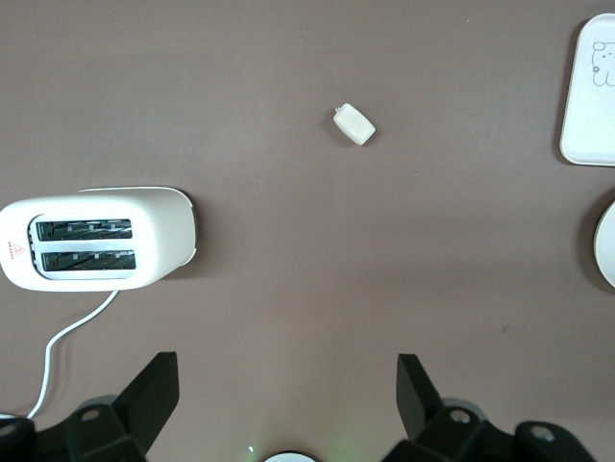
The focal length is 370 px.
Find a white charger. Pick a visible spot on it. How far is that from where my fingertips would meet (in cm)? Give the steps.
Where the fingertips would meet: at (287, 376), depth ≈ 16.4 cm
White charger: at (353, 124), depth ≈ 56.8 cm
Ahead = object depth − fingertip depth = 56.8 − 16.4 = 40.4 cm
Right of the fingertips ≈ 7.5 cm
Down from the fingertips ≈ -23.1 cm
Straight-line distance = √(ahead² + right² + down²) = √(40.4² + 7.5² + (-23.1)²) = 47.1 cm
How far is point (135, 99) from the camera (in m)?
0.606
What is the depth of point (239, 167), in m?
0.620
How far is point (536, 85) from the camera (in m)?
0.584
